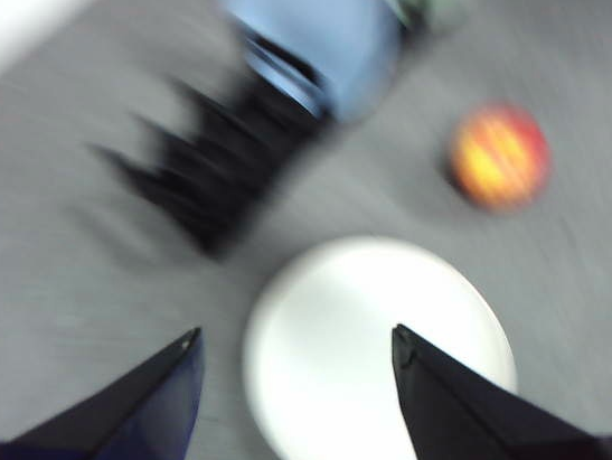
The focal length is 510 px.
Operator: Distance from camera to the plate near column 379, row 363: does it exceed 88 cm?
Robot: no
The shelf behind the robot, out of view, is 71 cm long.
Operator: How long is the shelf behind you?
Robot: 71 cm
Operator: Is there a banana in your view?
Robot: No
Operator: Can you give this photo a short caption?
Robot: Gripper above a white plate
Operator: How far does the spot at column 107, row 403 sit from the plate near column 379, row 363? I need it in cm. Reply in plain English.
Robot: The spot at column 107, row 403 lies at a distance from the plate near column 379, row 363 of about 35.7 cm.
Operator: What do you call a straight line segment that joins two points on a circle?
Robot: It is called a chord.
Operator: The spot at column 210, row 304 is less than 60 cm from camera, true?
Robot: yes
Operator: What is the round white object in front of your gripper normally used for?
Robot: Serving food
